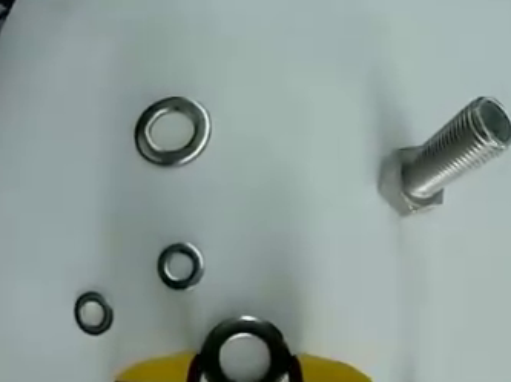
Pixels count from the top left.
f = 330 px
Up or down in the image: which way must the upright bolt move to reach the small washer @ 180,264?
Down

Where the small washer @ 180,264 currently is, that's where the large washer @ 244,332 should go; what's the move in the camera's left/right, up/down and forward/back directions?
Left by 2.6 centimetres / up by 2.6 centimetres / forward by 0.7 centimetres

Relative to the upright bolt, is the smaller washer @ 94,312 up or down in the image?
Down

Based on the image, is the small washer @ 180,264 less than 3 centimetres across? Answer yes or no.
Yes

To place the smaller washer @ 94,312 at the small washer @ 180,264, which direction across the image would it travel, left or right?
Right

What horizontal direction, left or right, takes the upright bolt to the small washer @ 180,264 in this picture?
Left

